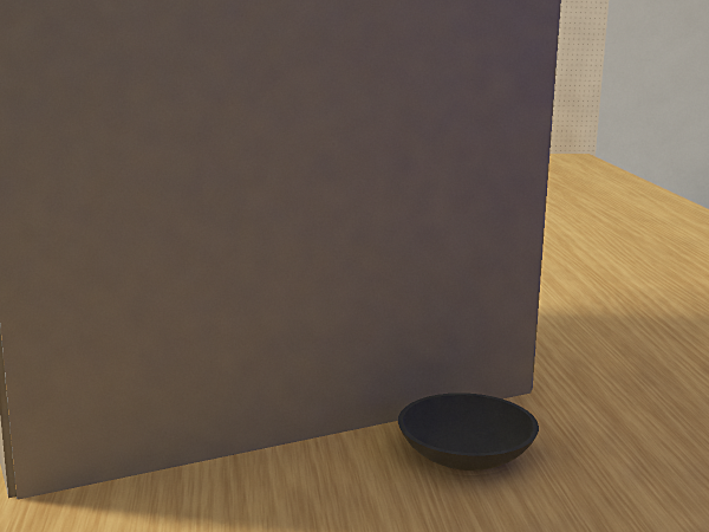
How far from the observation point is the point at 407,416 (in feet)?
1.792

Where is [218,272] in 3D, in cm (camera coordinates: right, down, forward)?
(-7.3, 0.3, 50.5)

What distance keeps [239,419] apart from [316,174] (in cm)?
14.5

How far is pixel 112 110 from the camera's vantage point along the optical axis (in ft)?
1.508

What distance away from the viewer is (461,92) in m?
0.539

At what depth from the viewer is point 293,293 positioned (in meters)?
0.528

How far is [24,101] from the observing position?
44.2 cm

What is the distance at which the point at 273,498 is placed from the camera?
1.617 ft

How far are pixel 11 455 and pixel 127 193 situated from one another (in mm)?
147

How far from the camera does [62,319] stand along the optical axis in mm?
476

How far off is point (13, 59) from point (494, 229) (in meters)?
0.289

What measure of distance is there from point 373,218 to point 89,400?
18.3 centimetres

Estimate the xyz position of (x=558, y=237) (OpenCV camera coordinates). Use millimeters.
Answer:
(228, -32, 1030)

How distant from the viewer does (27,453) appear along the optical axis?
1.599 ft

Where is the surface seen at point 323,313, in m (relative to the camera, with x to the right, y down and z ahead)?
(-0.018, 0.028, 0.539)

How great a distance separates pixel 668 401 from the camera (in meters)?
0.612

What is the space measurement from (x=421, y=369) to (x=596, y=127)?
3.625ft
